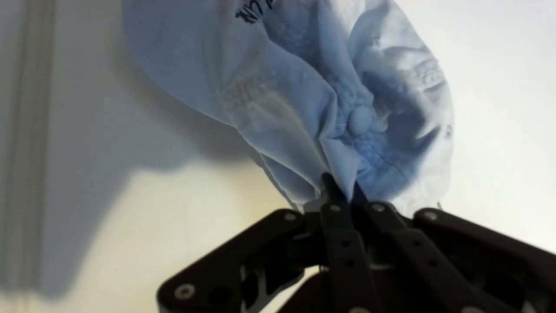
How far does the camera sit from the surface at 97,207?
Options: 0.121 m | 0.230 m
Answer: 0.230 m
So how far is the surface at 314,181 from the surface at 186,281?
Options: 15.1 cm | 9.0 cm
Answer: 9.0 cm
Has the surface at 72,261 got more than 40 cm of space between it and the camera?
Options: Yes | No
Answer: No
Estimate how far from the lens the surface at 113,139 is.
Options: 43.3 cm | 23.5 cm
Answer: 23.5 cm
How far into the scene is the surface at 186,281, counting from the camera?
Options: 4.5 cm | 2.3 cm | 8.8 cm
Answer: 8.8 cm
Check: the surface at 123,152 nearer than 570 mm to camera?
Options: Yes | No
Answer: Yes
